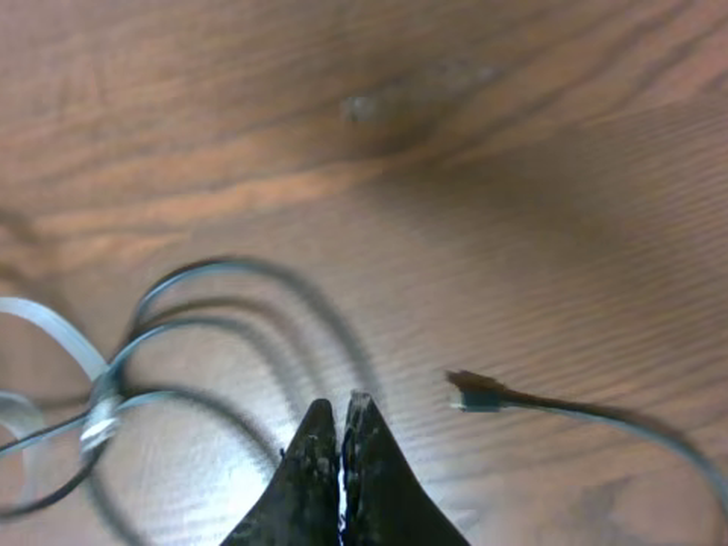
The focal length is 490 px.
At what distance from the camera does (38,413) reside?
0.835ft

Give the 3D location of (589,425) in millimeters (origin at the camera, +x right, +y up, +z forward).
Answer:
(115, -79, 261)

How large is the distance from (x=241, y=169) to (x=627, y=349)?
22.4 cm

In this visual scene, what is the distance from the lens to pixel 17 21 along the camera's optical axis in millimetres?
263

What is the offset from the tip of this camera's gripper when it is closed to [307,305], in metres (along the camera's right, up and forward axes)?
(-0.024, 0.017, 0.166)

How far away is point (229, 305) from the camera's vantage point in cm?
26.0

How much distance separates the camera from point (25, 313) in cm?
25.7

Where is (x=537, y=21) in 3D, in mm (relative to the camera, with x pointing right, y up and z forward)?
(93, 135, 270)

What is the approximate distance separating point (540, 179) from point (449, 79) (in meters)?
0.072

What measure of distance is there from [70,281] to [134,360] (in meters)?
0.056

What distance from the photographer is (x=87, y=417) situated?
0.837 feet

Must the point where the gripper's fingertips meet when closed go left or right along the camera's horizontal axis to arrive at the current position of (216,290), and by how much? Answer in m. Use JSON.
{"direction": "left", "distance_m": 0.073}

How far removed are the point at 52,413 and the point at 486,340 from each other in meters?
0.236

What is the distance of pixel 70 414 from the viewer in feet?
0.836

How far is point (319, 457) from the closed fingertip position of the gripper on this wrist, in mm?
25

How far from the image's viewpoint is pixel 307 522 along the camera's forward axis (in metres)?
0.056

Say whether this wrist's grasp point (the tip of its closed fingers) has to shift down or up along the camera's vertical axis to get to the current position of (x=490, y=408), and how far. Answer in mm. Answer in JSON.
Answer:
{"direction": "down", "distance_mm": 36}

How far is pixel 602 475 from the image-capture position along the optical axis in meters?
0.260

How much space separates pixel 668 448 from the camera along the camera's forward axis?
26.1 centimetres

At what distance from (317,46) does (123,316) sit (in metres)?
0.181

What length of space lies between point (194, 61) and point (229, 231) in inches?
3.82

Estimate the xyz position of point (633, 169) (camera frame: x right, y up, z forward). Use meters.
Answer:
(0.141, 0.055, 0.268)
